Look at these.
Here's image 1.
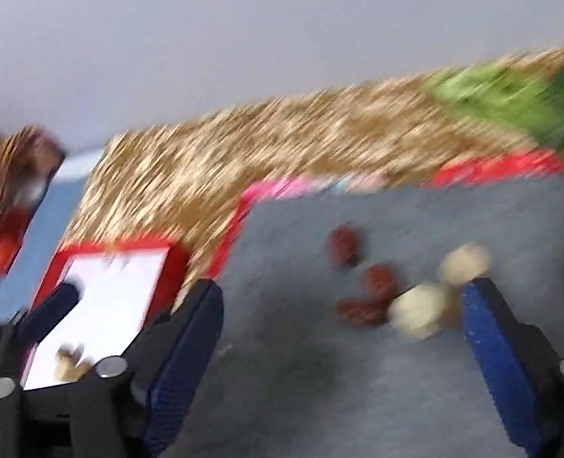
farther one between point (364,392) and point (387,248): Point (387,248).
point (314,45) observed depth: 0.370 m.
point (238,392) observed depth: 0.272 m.
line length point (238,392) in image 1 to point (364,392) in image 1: 0.090 m.
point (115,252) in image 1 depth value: 0.440 m.
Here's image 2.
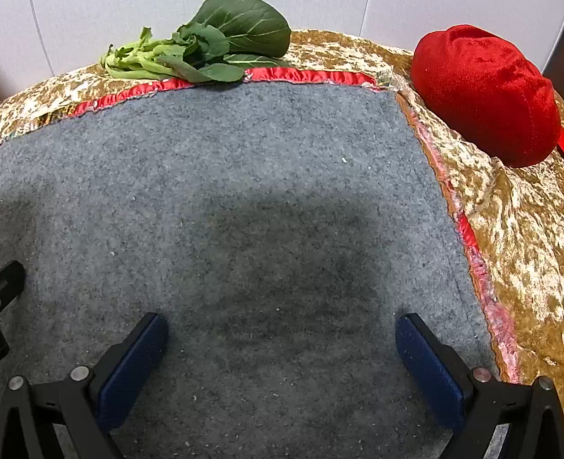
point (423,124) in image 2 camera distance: 0.152 m.
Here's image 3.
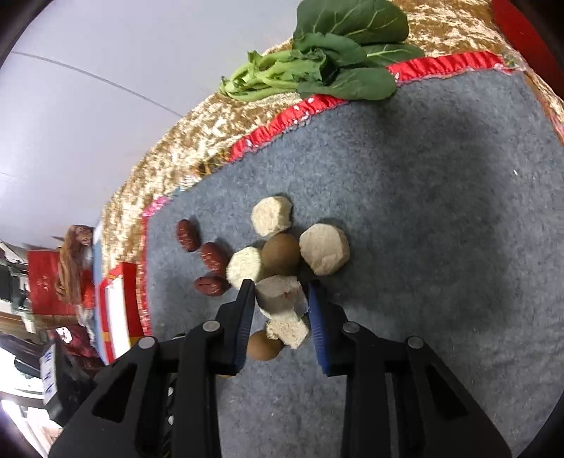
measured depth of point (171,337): 0.195 m.
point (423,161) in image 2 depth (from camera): 0.139 m.
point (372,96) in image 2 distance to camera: 0.160 m.
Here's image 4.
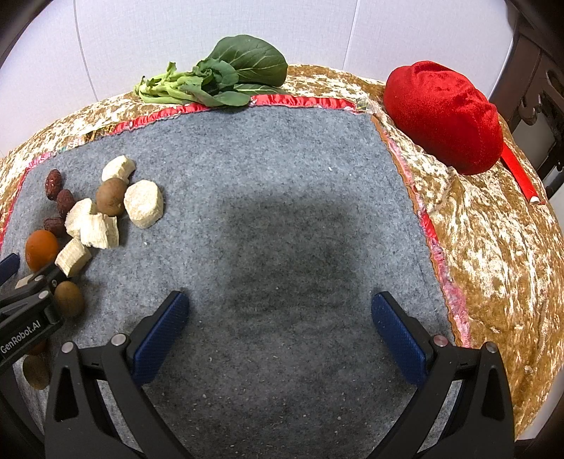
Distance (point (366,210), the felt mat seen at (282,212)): 0.051 m.
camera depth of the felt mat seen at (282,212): 0.122 m.
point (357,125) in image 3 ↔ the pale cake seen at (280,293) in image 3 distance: 0.104 m.
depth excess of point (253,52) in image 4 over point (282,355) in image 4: 0.049 m.
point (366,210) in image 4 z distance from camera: 0.124 m.
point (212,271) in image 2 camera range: 0.110 m.
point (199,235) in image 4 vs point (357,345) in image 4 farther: Point (199,235) in image 4.
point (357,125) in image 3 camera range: 0.109 m.
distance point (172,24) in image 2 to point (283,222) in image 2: 0.264 m.
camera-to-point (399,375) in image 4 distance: 0.084 m.
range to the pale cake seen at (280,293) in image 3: 0.110 m.
